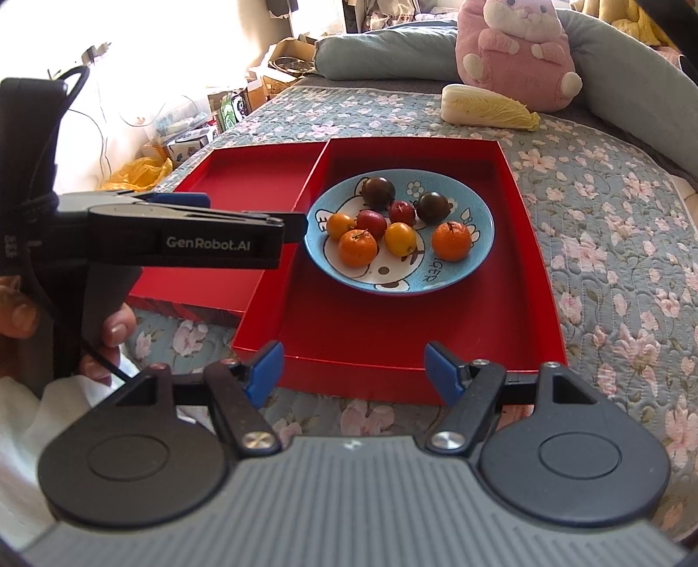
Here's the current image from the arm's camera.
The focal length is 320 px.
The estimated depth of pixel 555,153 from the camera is 46.7 cm.
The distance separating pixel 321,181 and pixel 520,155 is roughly 33.5 cm.
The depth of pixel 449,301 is 29.2 cm.
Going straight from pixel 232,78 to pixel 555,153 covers 177.6 cm.
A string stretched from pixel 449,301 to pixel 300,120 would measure 53.9 cm.
